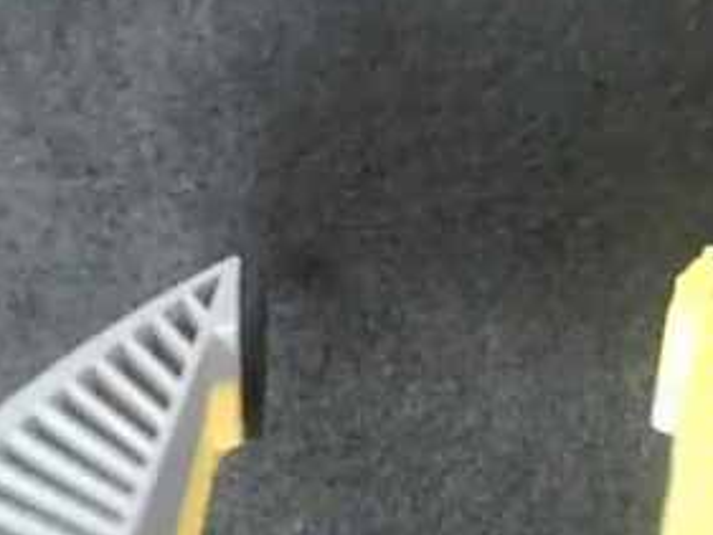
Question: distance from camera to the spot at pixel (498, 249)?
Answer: It's 5.0 in away.

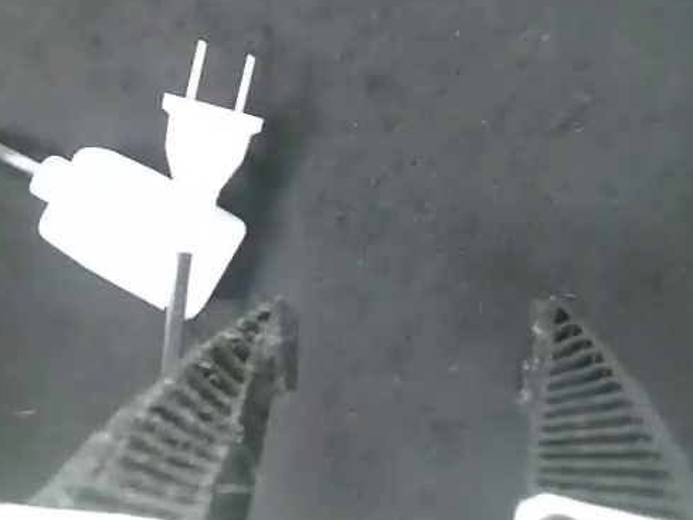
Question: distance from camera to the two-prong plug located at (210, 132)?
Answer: It's 6.6 in away.

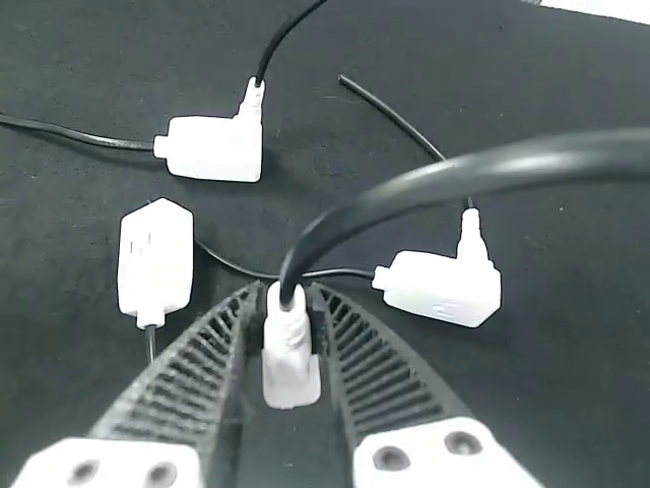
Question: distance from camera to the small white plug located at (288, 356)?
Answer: It's 4.7 in away.

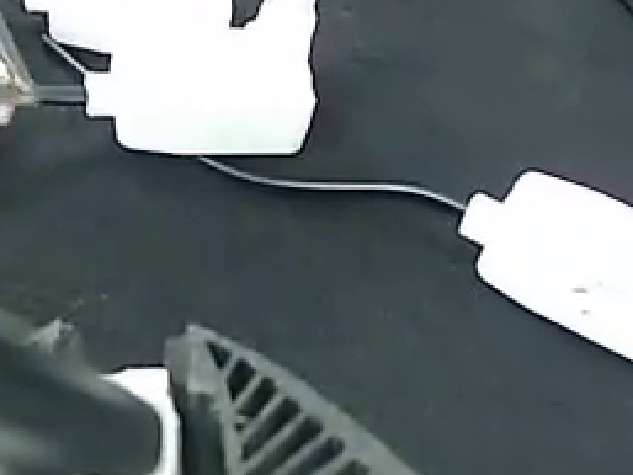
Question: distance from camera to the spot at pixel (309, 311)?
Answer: It's 10.4 in away.

